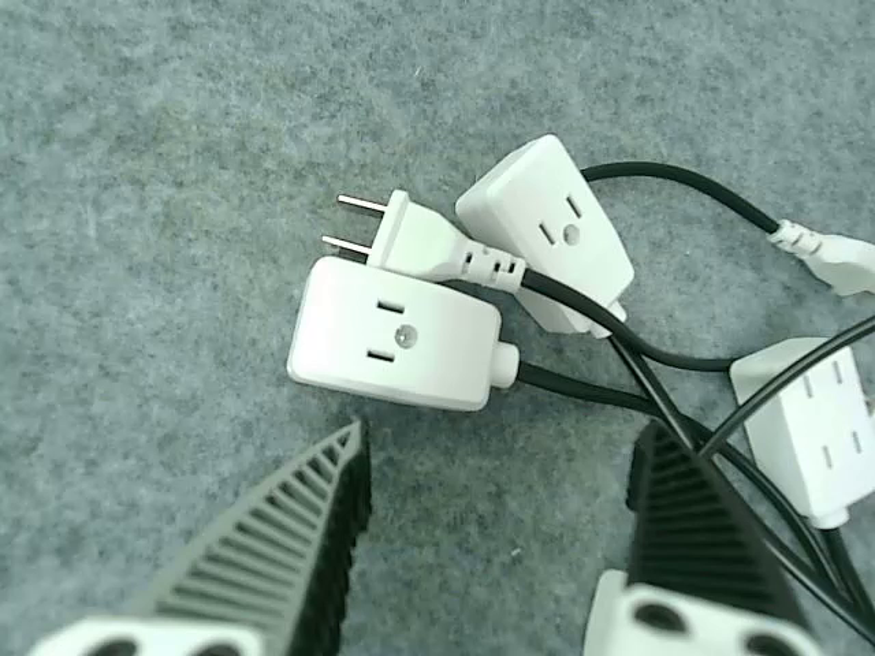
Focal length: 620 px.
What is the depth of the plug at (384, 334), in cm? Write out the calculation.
True span ≈ 5.7 cm
Opposite edges: (298, 314), (518, 366)
Apparent span = sqrt((518 - 298)^2 + (366 - 314)^2) = 226 px
Distance from the camera = focal length * true span / apparent span = 620 * 5.7 / 226 = 15.6 cm
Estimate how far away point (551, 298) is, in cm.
16.0
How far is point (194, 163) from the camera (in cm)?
16.3
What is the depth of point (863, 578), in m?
0.200
